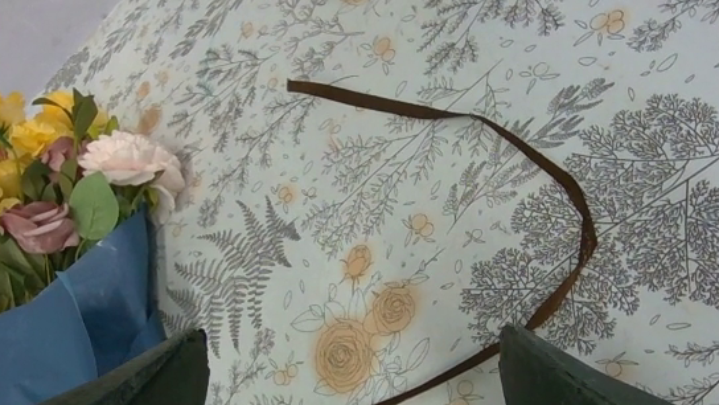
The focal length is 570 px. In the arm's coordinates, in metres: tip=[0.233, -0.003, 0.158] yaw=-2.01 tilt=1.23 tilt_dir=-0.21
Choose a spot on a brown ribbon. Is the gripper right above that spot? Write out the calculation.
Brown ribbon: pixel (324, 91)
Going straight down, the gripper lands at: (527, 387)
Gap right in the image ≈ -0.121 m
Gap up in the image ≈ 0.205 m
Image right, in the arm's axes = (cos(yaw), sin(yaw)) = (cos(-2.01), sin(-2.01)) = (-0.425, -0.905)
Image up, in the arm's axes = (-sin(yaw), cos(yaw)) = (0.905, -0.425)
Move = gap right × image right + gap up × image up = -0.121 × (-0.425, -0.905) + 0.205 × (0.905, -0.425) = (0.237, 0.022) m
Target = tip + move = (0.233, -0.003) + (0.237, 0.022) = (0.470, 0.019) m
Length of the move = √(0.237² + 0.022²) = 0.238 m
Lined up (within 0.02 m)? 0.238 ≥ 0.02, so no
